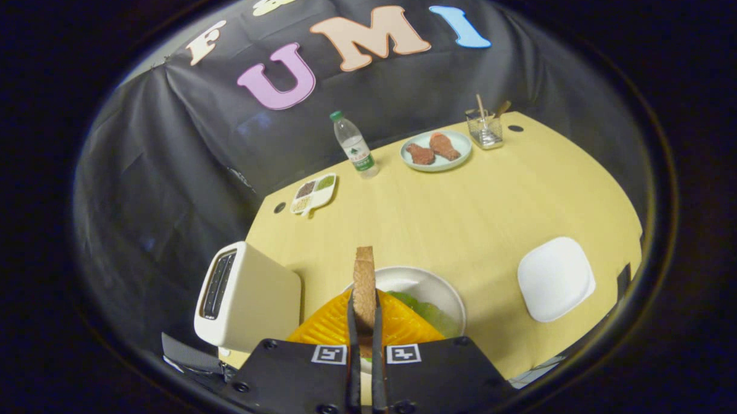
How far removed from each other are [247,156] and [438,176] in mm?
835

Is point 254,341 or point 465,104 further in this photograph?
point 465,104

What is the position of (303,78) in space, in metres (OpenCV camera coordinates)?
(-0.254, -0.589, 0.592)

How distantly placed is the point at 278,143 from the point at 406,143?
21.98 inches

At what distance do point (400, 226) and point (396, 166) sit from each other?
0.27 m

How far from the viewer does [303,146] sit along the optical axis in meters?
0.81

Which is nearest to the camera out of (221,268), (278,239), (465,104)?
(221,268)

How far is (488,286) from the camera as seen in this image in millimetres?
240

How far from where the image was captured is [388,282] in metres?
0.31

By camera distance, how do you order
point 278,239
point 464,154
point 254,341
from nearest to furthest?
1. point 254,341
2. point 464,154
3. point 278,239

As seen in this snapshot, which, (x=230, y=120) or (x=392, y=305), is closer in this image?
(x=392, y=305)

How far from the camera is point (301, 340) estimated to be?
7.1 centimetres

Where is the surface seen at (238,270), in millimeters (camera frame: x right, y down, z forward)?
(-195, 105, 234)

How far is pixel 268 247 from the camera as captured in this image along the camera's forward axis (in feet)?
1.75

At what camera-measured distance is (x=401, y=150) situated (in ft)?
1.93

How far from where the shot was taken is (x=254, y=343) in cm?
17.8

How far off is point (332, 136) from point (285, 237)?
522 millimetres

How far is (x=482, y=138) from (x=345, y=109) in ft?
1.74

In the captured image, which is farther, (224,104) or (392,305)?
(224,104)

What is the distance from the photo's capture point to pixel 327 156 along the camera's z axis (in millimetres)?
855

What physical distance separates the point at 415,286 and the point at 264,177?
892 millimetres

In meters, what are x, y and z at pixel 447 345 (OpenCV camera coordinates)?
(0.034, 0.067, 0.059)

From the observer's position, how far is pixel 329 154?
2.779 ft
